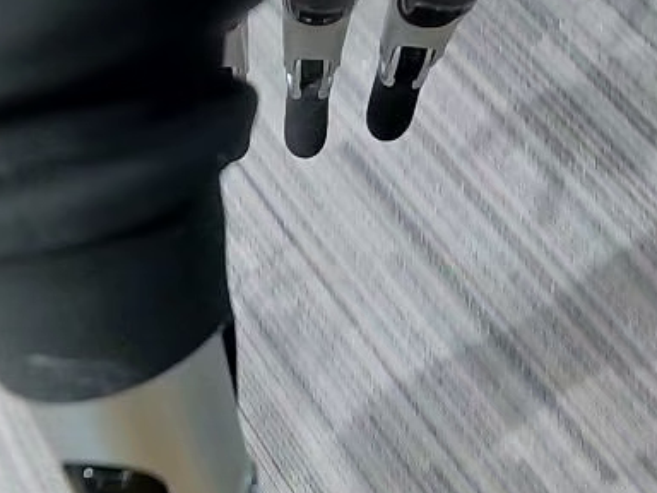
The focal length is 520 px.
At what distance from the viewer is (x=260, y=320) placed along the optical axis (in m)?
0.57

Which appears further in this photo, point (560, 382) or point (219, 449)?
point (560, 382)

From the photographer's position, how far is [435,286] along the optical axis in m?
0.52

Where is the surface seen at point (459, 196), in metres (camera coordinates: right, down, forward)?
(0.125, -0.049, 0.515)

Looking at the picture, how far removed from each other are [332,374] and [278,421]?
8.3 cm

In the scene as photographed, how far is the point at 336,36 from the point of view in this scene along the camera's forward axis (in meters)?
0.13

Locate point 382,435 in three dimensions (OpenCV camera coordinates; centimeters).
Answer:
(5.2, 18.9, 53.1)

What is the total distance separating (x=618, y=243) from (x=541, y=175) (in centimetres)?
8.7

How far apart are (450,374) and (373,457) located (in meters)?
0.12

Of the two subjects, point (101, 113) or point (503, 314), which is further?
point (503, 314)

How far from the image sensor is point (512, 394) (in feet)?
1.65

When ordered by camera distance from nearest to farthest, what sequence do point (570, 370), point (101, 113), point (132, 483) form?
point (101, 113)
point (132, 483)
point (570, 370)

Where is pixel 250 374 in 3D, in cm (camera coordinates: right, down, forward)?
(-8.7, 14.1, 56.8)

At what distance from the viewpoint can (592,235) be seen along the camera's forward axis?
1.606ft

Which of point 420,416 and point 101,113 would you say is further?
point 420,416

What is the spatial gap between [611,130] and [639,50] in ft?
0.25

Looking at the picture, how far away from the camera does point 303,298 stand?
0.55m

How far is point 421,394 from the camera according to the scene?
20.54 inches

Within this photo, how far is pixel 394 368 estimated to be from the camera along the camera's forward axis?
1.734 feet

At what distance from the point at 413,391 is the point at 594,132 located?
293 millimetres

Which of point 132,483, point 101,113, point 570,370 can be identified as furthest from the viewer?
point 570,370

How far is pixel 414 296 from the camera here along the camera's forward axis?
1.719 feet

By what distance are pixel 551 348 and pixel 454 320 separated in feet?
0.28
